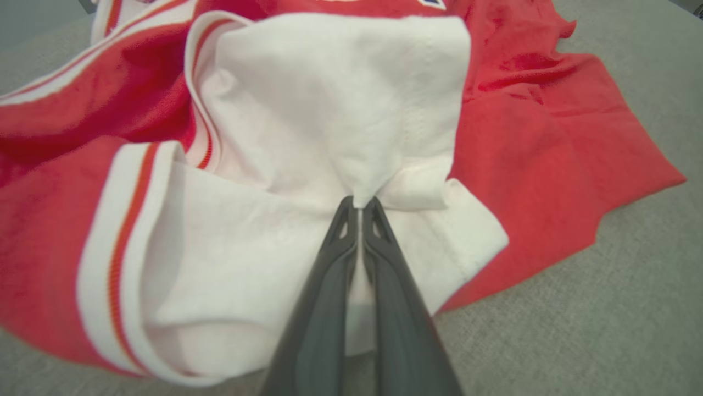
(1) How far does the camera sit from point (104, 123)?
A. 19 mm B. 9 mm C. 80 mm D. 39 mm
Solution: C
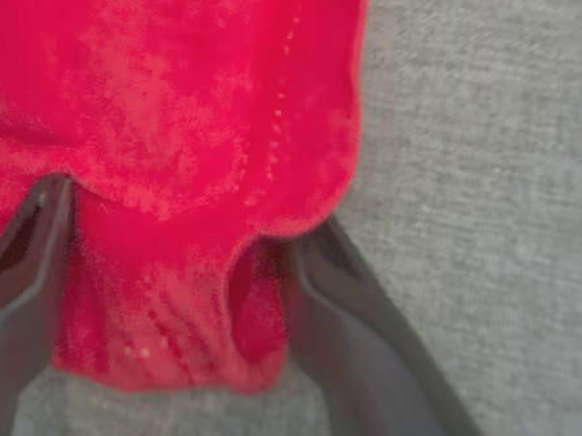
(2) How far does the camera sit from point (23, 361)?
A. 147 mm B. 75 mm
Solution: B
